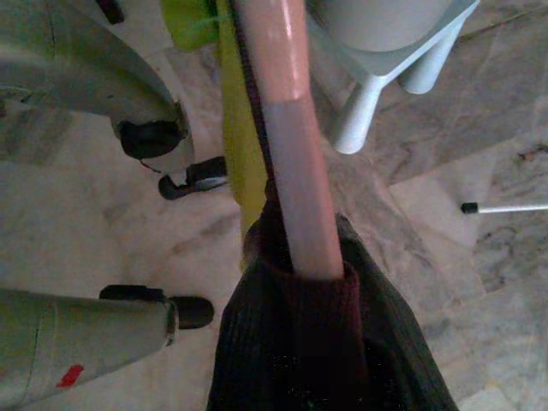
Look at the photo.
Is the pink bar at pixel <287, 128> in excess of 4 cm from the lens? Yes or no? Yes.
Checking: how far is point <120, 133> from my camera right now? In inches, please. 17.2 in.
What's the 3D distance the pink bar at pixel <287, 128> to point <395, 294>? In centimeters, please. 3.9 cm.
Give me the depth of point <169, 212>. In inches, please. 31.5 in.
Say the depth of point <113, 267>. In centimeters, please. 77.4 cm.
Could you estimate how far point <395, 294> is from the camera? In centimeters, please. 6.8 cm.
